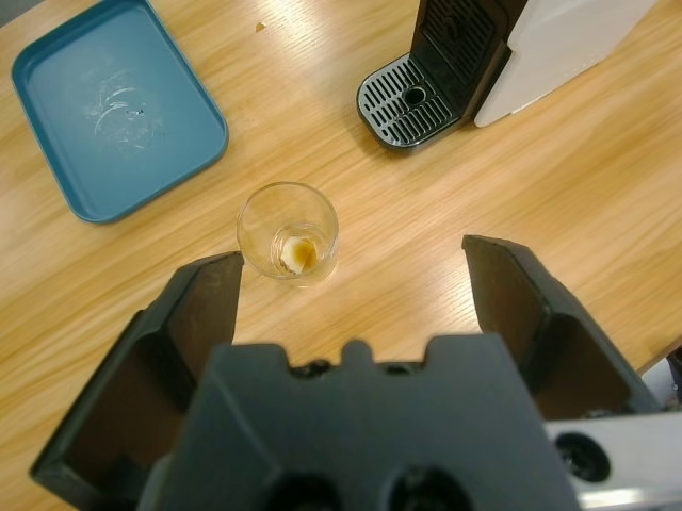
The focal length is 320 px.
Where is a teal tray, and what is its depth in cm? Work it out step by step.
Pixel: (112, 106)
Endpoints: (42, 150), (188, 63)
Apparent span = sqrt((188 - 42)**2 + (150 - 63)**2) = 170 px
Physical span ~ 17.2 cm
Depth = focal length * physical span / apparent span = 320 * 17.2 / 170 = 32.4 cm
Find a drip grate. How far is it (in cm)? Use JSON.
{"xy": [410, 98], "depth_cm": 29.7}
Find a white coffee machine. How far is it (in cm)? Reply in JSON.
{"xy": [553, 43], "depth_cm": 22.8}
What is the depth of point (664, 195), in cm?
30.5
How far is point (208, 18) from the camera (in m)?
0.337
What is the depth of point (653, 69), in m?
0.325
